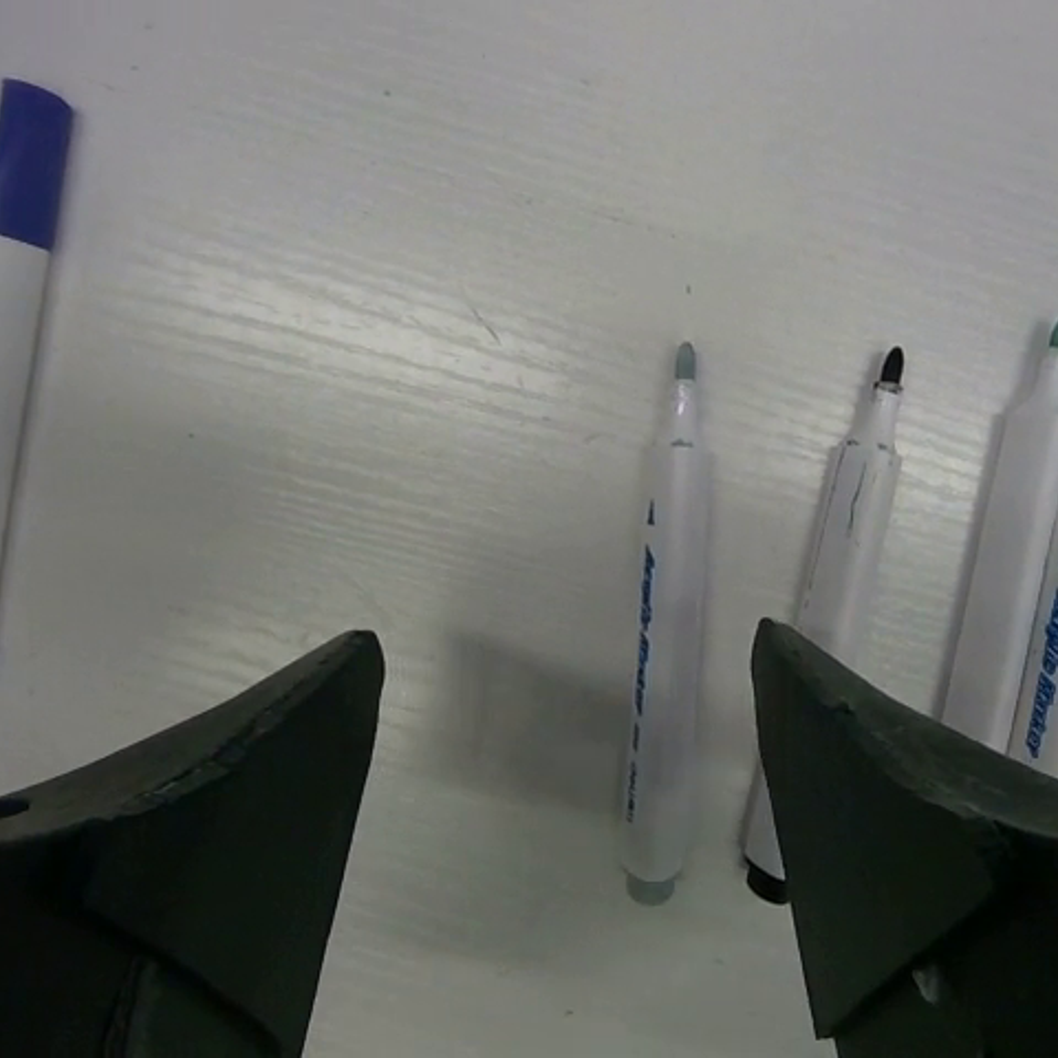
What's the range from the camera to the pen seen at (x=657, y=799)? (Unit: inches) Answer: 7.0 inches
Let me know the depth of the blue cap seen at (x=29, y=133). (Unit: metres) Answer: 0.168 metres
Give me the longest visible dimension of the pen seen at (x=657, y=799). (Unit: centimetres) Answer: 11.5 centimetres
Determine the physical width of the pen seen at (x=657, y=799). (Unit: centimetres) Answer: 1.3 centimetres
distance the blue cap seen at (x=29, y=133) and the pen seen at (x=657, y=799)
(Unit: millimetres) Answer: 180 millimetres
